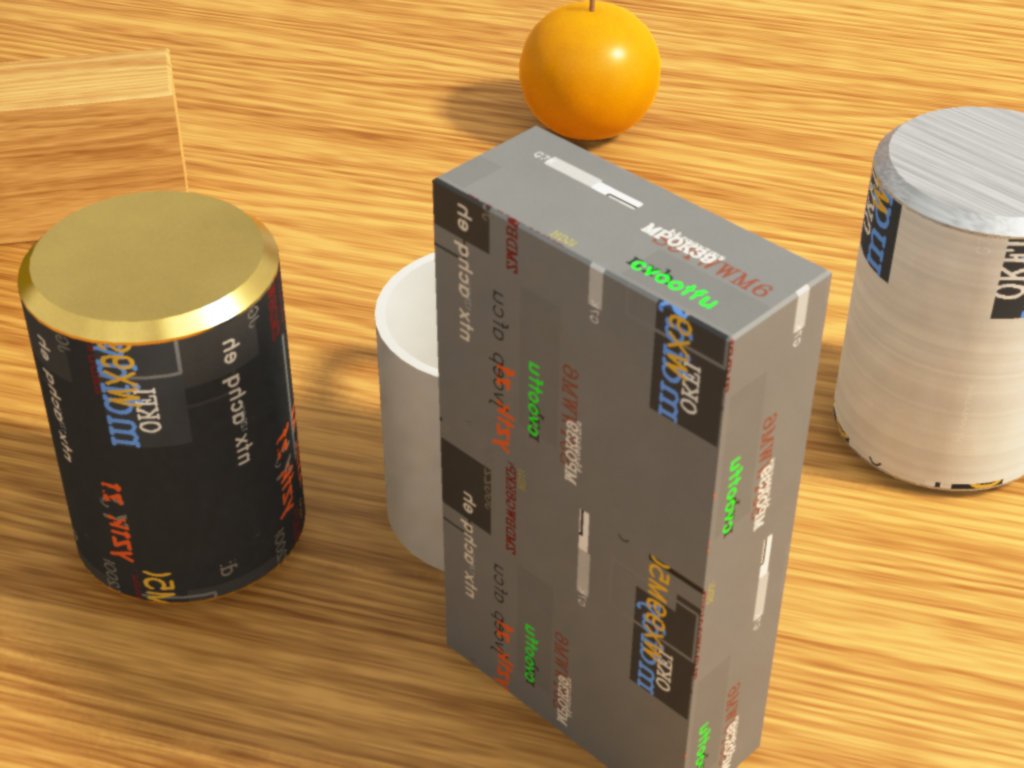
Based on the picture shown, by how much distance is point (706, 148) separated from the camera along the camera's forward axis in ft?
2.394

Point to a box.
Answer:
[618,448]

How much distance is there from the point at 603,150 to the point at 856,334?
0.215 meters

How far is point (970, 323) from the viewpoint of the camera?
50.8 cm

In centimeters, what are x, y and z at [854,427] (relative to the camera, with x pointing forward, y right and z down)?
(56.1, 11.7, 1.5)

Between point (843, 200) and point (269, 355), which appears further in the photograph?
point (843, 200)

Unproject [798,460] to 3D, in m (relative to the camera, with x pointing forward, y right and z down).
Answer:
(0.401, 0.070, 0.019)

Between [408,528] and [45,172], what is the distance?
9.25 inches

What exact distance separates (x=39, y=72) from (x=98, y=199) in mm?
54

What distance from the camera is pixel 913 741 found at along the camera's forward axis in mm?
474

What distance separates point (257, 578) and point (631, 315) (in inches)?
7.80

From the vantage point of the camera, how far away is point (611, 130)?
715 millimetres

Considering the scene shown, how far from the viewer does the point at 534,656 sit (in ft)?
1.530

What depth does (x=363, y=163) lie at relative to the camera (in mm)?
719

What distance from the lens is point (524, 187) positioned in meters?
0.393

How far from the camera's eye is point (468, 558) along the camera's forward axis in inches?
18.41

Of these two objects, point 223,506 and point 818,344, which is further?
point 223,506

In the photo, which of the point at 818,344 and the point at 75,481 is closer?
the point at 818,344
